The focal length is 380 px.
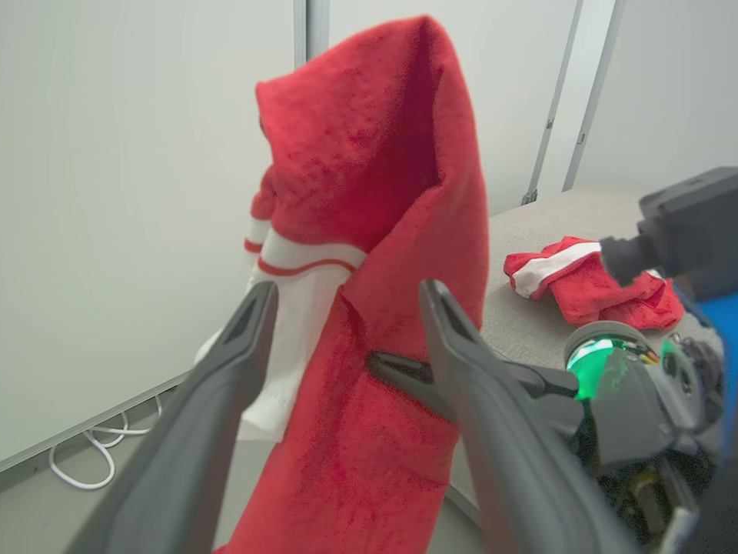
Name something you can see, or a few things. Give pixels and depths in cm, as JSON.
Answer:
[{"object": "sofa", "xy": [535, 324], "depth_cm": 46.5}, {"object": "garment", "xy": [373, 154], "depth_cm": 10.5}]

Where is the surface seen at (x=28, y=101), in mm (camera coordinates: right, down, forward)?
(-416, -214, 424)

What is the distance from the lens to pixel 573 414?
0.126 metres

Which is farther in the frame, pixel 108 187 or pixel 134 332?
pixel 134 332

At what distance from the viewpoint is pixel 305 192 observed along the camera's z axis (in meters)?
0.102

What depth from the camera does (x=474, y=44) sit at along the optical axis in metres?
0.937

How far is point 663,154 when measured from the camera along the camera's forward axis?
1.171m

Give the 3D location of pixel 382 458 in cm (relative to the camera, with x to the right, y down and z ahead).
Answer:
(0.6, 7.6, 15.9)

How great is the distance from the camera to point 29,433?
1.863ft

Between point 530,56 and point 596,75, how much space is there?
0.284 metres

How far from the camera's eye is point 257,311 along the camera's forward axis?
9.0 cm

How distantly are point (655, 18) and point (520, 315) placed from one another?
1.202 m

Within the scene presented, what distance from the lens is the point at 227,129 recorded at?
0.617 metres

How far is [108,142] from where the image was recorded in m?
0.501

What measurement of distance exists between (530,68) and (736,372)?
4.387 ft

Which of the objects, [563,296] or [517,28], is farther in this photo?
[517,28]

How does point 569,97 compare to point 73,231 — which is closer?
point 73,231

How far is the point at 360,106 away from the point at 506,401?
79 millimetres
